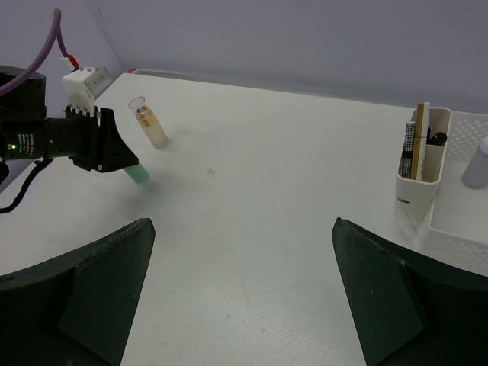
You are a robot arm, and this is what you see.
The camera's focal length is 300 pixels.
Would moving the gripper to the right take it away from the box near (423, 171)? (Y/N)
N

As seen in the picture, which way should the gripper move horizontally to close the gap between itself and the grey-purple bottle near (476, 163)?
right

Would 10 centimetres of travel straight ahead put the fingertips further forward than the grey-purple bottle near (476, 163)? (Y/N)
N

